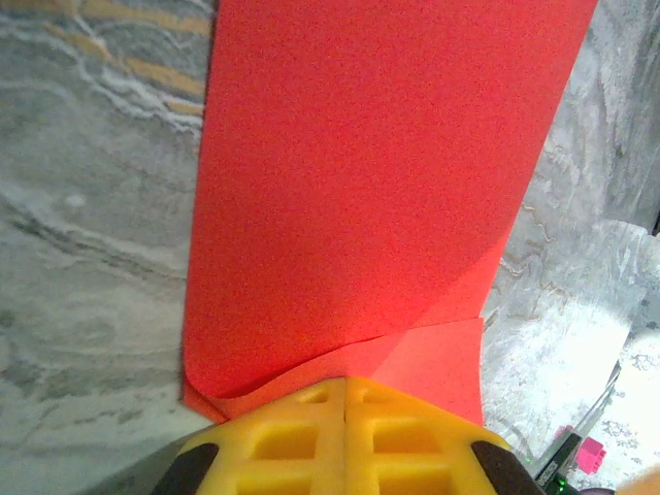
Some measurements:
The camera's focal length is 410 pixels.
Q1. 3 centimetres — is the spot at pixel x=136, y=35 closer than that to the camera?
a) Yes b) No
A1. b

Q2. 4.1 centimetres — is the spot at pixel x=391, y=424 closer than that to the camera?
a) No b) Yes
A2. a

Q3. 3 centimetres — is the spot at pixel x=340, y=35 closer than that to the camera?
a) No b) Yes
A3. a

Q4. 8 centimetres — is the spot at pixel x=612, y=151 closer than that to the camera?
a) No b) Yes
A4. a

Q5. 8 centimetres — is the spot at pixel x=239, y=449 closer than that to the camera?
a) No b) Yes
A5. b

